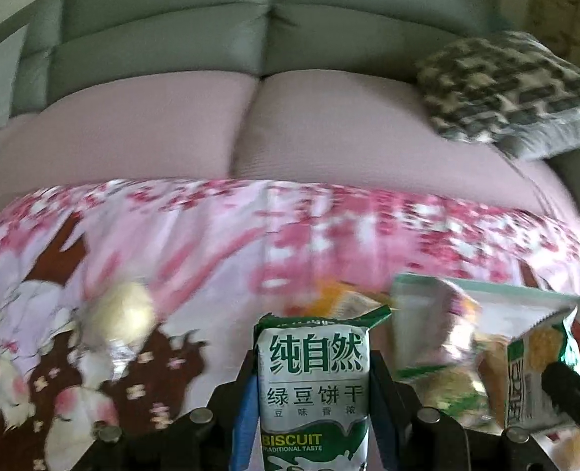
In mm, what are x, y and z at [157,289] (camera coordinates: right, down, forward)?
(-126, 48, 268)

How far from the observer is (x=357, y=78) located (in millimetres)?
736

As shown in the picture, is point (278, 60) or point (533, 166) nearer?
point (533, 166)

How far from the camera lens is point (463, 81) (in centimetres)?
49.0

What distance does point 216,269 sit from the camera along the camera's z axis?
0.942 feet

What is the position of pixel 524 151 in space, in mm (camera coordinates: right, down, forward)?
(477, -198, 484)

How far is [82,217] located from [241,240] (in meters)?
0.219

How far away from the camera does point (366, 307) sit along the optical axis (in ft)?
0.705

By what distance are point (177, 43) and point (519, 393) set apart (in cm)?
101.9

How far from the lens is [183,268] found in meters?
0.286

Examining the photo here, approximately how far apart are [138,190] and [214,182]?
103 millimetres

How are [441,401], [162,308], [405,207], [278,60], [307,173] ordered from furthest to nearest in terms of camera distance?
[278,60]
[307,173]
[405,207]
[162,308]
[441,401]

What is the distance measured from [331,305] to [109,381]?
196 mm

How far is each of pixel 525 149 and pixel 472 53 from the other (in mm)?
241

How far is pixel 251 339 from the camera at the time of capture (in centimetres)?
24.1

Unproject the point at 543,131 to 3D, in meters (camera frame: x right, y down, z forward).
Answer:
(0.522, -0.248, 0.457)

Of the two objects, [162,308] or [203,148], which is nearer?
[162,308]

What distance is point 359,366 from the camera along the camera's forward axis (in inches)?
3.81

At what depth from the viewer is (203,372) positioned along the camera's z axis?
219 mm

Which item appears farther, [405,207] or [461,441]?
[405,207]

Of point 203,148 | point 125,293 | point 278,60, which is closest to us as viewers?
point 125,293

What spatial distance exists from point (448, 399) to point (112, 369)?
26.8 cm

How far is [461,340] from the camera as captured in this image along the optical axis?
0.676 feet
